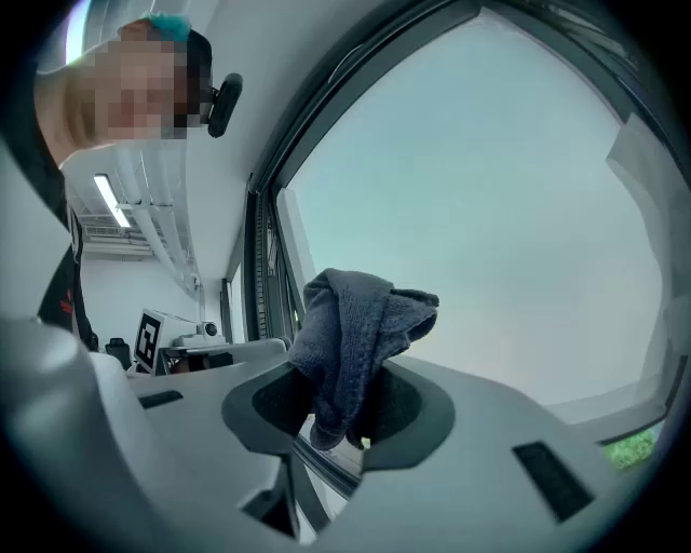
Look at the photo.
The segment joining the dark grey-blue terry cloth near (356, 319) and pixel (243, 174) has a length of 727 mm.
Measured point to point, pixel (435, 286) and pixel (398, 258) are 79 mm apart.
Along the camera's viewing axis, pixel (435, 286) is 238 mm out.
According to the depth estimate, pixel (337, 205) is 372 mm from the camera.
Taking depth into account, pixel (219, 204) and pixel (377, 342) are 912 mm apart.
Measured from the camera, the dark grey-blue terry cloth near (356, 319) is 82 mm away.
